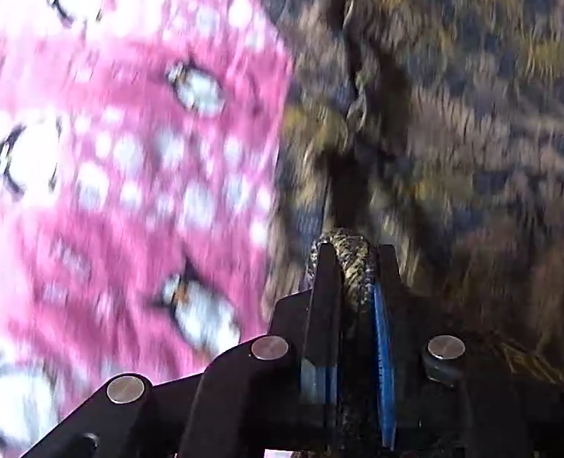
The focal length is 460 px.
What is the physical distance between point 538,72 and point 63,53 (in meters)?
0.368

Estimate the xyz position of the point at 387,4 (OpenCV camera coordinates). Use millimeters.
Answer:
(73, -160, 297)

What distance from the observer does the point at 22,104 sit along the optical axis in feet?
0.844

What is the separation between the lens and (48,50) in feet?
0.930

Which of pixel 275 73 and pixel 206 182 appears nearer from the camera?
pixel 206 182

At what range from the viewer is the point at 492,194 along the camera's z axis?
30.3 cm

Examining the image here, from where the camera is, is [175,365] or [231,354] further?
[175,365]

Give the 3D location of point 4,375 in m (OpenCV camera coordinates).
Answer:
(-0.135, 0.076, 0.188)

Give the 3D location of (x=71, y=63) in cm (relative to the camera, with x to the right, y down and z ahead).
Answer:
(-14.5, -10.3, 27.5)

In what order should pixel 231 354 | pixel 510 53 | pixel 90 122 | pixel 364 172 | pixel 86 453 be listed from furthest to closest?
pixel 510 53 > pixel 364 172 > pixel 90 122 > pixel 231 354 > pixel 86 453

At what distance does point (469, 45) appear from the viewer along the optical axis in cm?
31.8

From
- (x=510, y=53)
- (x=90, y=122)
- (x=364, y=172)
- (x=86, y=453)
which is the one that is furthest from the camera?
(x=510, y=53)

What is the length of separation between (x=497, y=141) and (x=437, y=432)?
0.284m

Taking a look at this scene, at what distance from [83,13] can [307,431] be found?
32.5cm

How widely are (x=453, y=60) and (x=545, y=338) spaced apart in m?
0.214

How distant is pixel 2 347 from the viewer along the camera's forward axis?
19.4cm

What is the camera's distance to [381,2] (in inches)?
11.65

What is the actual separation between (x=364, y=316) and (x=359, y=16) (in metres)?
0.241

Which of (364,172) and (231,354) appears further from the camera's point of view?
(364,172)

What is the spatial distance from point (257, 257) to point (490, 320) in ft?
0.477

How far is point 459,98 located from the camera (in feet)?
1.023

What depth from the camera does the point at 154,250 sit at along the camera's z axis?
0.239m

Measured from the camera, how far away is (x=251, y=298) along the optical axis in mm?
248
